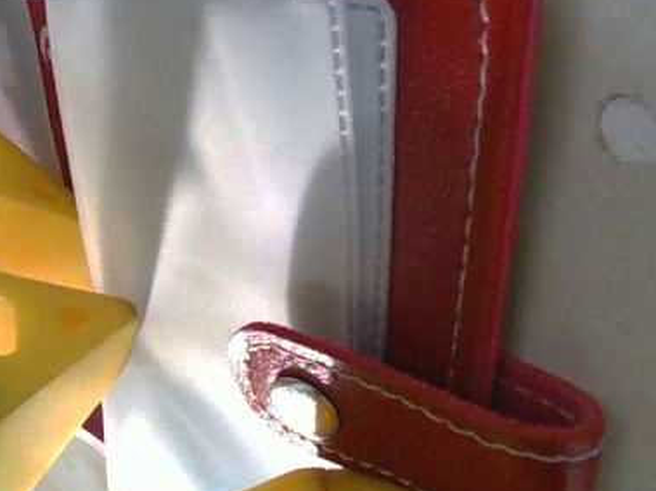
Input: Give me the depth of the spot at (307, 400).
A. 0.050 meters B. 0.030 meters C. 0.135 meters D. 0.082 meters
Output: D. 0.082 meters
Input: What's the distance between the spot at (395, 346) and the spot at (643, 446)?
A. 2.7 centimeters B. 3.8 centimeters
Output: A. 2.7 centimeters
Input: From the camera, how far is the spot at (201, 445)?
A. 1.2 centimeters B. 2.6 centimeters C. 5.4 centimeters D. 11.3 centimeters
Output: D. 11.3 centimeters
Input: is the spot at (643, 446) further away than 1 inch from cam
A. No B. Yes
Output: B. Yes
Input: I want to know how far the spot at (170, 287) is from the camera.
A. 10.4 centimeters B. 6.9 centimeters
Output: A. 10.4 centimeters
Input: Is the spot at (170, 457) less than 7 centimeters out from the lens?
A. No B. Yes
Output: A. No
